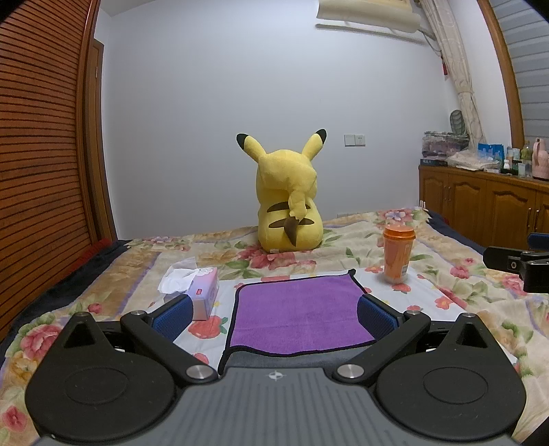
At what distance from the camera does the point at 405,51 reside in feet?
5.205

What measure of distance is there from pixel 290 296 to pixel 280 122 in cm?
152.2

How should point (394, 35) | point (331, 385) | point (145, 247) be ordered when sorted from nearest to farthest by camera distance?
point (331, 385) < point (145, 247) < point (394, 35)

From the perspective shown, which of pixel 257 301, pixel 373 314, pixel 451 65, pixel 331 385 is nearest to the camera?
pixel 331 385

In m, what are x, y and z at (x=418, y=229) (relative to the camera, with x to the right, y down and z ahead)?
(0.624, -0.038, 1.009)

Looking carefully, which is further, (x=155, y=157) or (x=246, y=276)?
(x=155, y=157)

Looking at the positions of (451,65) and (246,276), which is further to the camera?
(451,65)

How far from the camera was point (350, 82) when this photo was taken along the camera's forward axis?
1.674 meters

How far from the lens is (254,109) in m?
1.696

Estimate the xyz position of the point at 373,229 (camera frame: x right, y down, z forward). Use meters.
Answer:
(0.414, -0.036, 1.055)

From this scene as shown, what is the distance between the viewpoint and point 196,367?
0.201 feet

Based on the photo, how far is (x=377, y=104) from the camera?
5.680 feet

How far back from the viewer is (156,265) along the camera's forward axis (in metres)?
0.818

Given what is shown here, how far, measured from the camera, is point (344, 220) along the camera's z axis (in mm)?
1177

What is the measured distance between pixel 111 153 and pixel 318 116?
1665mm

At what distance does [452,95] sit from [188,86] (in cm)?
222.7

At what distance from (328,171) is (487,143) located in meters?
1.344

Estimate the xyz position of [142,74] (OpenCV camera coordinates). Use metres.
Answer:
(-1.063, -1.291, 1.503)

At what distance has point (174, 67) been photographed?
152.5 cm

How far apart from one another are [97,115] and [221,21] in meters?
1.232

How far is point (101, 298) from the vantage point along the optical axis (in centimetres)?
56.6

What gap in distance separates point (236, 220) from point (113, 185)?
3.581ft
